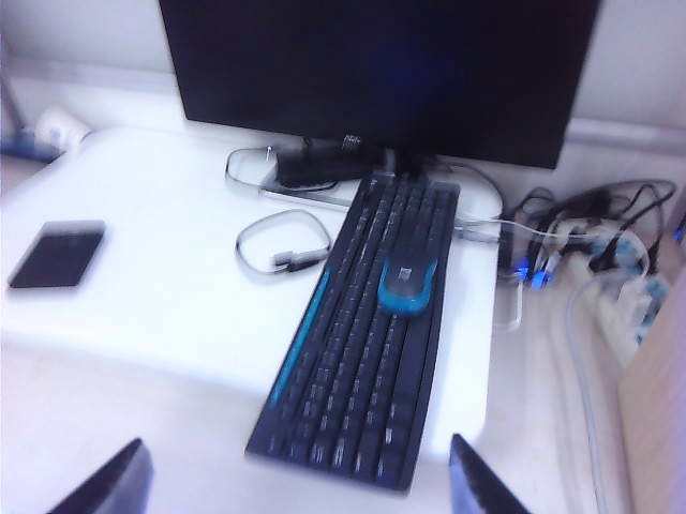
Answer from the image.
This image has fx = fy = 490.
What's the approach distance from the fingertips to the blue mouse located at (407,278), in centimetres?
36.2 centimetres
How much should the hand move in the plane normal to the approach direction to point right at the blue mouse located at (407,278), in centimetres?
right by 6.3 centimetres and down by 20.7 centimetres
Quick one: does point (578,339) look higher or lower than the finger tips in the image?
higher
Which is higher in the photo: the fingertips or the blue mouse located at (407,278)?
the blue mouse located at (407,278)
